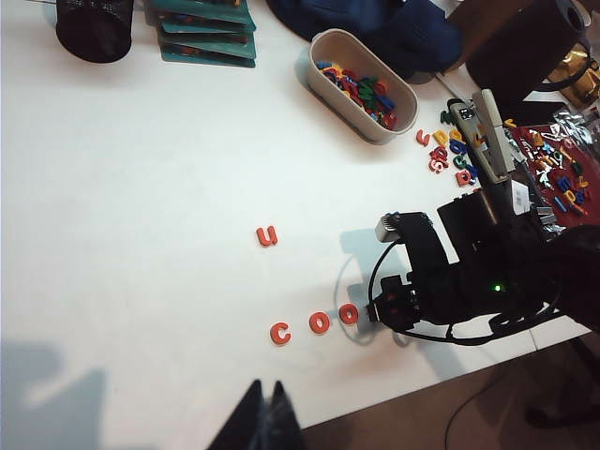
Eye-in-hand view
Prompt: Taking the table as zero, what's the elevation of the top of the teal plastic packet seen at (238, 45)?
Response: 1.6 cm

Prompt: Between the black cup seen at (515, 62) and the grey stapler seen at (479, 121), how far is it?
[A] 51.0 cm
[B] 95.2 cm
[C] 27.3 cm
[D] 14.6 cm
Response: D

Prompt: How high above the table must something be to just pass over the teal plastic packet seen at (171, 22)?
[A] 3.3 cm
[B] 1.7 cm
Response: A

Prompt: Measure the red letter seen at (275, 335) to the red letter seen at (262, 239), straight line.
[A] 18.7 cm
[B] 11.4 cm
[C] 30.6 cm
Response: B

